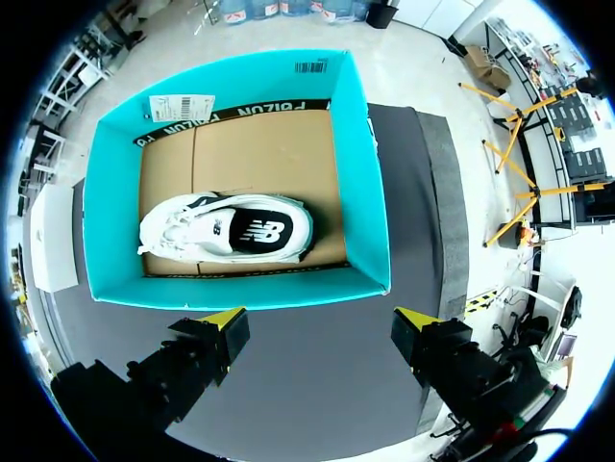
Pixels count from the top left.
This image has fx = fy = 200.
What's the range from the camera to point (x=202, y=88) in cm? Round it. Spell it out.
nineteen centimetres
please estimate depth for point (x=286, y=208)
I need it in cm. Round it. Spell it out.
twenty-two centimetres
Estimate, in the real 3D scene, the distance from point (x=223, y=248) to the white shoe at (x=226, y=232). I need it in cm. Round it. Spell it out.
two centimetres
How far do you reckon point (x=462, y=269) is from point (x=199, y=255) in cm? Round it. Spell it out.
forty-nine centimetres
